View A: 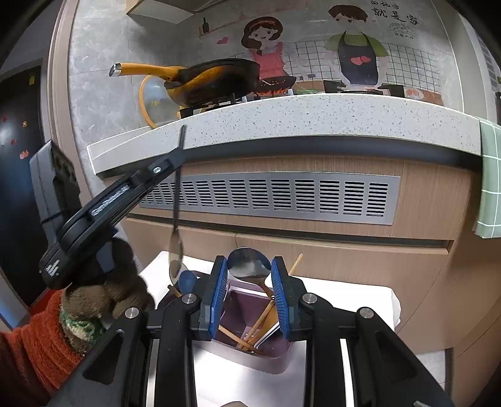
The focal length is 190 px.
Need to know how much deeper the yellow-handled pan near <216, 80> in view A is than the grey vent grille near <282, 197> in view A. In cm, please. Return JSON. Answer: {"result_cm": 11.8}
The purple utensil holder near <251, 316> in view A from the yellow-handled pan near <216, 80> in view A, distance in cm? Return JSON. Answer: {"result_cm": 54.3}
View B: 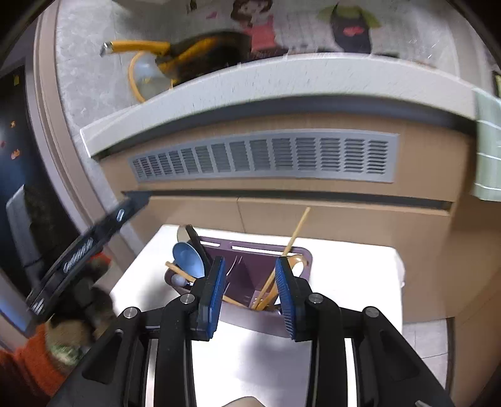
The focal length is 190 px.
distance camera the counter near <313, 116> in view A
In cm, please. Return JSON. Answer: {"result_cm": 20.4}
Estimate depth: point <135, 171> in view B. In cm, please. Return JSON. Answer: {"result_cm": 45.4}
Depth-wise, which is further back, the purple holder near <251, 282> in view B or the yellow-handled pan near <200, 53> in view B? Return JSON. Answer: {"result": "yellow-handled pan"}
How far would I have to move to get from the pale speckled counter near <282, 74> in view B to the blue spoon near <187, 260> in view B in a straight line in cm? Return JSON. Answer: {"result_cm": 28.5}
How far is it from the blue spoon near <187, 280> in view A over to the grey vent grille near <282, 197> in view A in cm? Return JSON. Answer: {"result_cm": 19.4}
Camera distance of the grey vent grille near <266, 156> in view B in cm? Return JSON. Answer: {"result_cm": 30.7}
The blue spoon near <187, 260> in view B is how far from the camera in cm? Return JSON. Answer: {"result_cm": 26.4}
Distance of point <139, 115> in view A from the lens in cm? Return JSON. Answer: {"result_cm": 62.5}
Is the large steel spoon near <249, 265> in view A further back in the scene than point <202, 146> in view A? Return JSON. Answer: {"result": false}
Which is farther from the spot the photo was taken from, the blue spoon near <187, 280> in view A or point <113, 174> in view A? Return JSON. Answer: {"result": "point <113, 174> in view A"}
